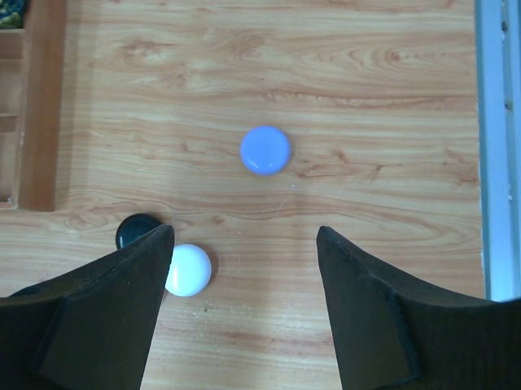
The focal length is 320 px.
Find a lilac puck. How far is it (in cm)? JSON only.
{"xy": [264, 146], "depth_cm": 30.8}
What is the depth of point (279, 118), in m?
0.331
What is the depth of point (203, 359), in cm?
30.4
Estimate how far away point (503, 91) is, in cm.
34.7
